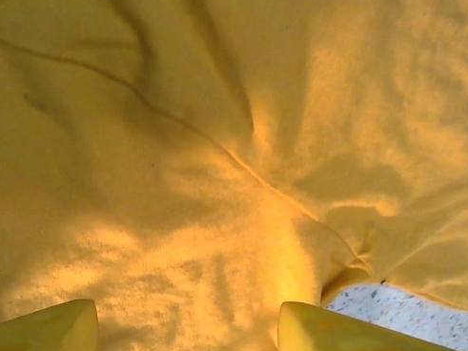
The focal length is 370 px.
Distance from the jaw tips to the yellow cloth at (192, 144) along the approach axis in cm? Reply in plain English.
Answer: I'd say 6.2 centimeters.
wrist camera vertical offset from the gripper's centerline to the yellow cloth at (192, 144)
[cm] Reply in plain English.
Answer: About 2.3 centimeters up.
